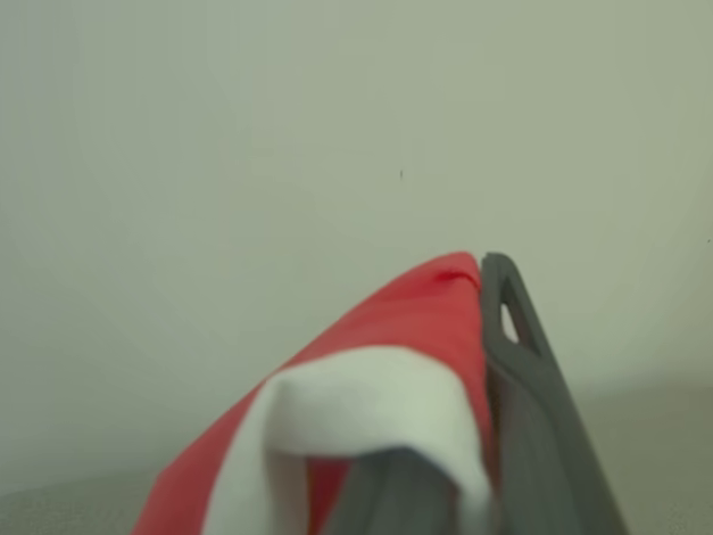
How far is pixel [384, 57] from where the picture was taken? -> It's about 45.8 cm away.
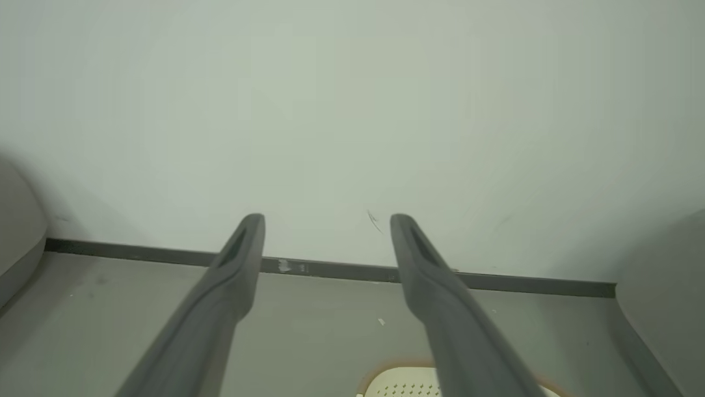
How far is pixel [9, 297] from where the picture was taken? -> It's about 56.9 cm away.
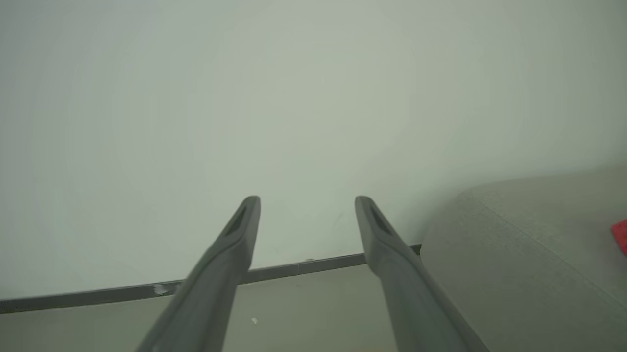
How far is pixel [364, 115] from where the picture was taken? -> It's about 49.5 cm away.
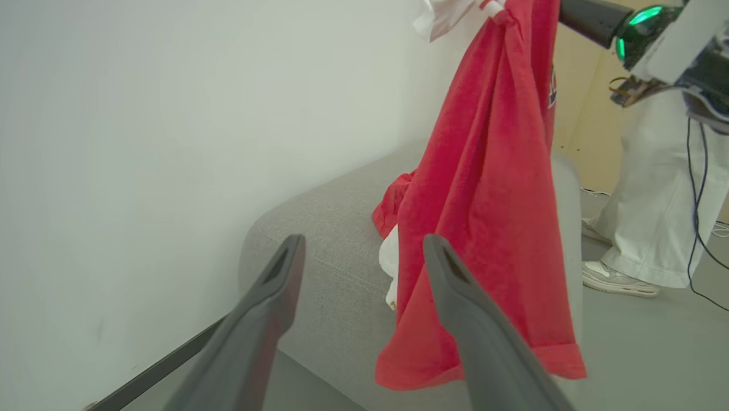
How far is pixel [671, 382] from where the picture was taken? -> It's about 64.3 cm away.
